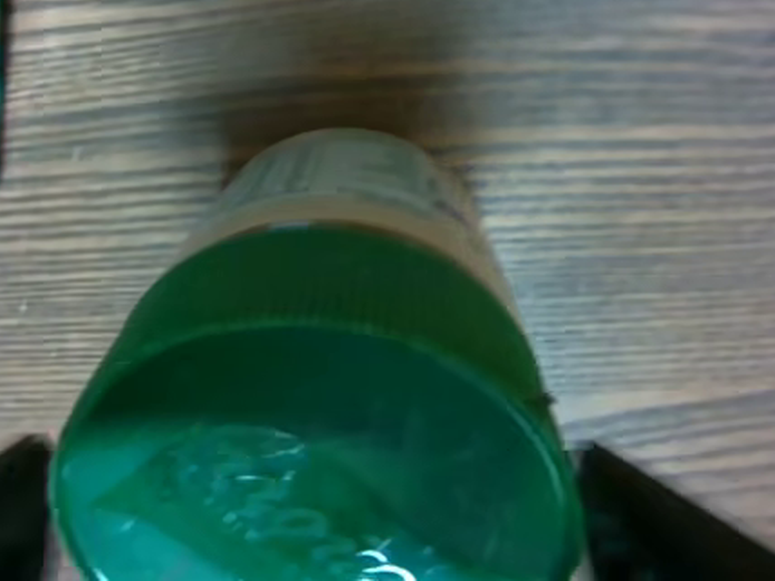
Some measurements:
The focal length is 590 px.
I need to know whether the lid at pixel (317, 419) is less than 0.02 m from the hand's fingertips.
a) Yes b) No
b
